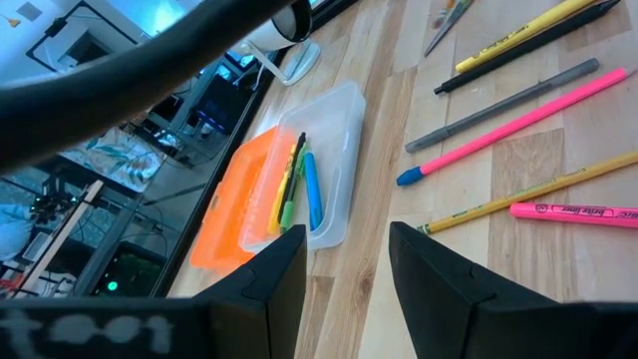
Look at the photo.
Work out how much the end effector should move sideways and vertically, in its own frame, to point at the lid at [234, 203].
0.148 m left / 0.149 m down
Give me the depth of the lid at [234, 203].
Around 0.509 m
